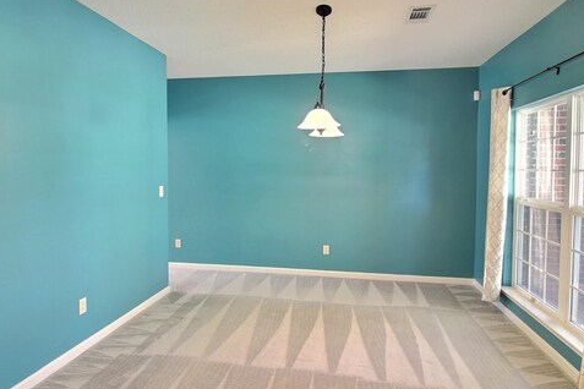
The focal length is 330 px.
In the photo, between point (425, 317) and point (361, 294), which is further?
point (361, 294)

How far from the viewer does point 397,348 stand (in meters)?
2.76

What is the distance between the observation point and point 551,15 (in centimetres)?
259

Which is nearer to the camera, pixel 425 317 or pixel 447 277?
pixel 425 317

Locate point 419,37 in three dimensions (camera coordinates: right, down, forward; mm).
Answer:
(1228, -1528, 3162)

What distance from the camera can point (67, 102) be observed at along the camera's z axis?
2.42 metres

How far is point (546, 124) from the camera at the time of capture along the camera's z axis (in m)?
2.97

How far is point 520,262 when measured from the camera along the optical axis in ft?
11.2

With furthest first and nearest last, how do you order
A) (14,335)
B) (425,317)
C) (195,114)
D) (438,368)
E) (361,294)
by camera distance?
1. (195,114)
2. (361,294)
3. (425,317)
4. (438,368)
5. (14,335)

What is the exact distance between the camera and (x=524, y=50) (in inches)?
119

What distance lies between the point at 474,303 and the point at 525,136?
1.85m

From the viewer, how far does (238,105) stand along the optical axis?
15.0ft

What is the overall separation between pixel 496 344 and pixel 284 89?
365cm

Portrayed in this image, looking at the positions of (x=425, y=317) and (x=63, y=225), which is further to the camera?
(x=425, y=317)

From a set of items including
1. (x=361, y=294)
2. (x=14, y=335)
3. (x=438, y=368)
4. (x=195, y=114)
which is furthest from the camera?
(x=195, y=114)

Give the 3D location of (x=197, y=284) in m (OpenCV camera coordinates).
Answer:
(-1.21, 1.14, 4.16)

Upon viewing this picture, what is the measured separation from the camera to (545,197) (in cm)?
298

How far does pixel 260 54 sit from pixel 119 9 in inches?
58.3

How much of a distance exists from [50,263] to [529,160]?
4276 mm

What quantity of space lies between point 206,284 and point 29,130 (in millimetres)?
2650

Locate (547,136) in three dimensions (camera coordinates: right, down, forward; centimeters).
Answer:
(226, -52, 294)

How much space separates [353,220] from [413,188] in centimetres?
89

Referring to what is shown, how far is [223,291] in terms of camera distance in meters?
3.92
